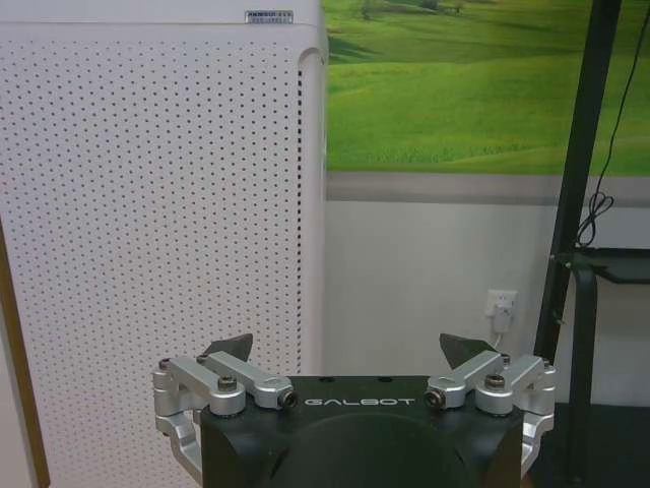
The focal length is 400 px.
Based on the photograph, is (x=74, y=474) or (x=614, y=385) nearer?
(x=74, y=474)

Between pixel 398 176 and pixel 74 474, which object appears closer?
pixel 74 474

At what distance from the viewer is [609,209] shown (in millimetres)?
1096

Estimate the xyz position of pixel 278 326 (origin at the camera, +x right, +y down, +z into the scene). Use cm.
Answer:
(-8.2, 13.1, 68.6)

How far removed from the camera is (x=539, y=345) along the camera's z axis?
1.077m

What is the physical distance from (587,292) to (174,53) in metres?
0.954

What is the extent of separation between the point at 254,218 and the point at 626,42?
1037 mm

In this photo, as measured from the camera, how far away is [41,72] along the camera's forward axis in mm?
599

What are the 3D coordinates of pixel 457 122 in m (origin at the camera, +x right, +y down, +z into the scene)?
(0.350, -0.341, 1.065)

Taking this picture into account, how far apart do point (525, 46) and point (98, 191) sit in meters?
1.037

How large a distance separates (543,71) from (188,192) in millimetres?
942

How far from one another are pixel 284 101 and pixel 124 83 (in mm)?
245

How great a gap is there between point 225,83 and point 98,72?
0.196 meters

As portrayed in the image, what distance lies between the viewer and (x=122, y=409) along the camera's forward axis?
0.753 metres

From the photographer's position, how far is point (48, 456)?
2.624 ft

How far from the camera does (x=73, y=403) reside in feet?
2.484

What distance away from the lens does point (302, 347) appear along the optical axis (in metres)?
0.700

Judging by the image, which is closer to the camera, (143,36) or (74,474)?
(143,36)

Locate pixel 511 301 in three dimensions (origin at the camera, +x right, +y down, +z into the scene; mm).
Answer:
(543, 151, 1172)

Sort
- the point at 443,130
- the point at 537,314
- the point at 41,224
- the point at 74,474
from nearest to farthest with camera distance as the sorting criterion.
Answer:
the point at 41,224
the point at 74,474
the point at 443,130
the point at 537,314

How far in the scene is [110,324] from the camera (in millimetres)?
706

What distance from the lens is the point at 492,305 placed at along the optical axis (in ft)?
3.876

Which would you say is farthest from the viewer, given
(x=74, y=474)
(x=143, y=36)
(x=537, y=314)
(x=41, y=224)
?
(x=537, y=314)
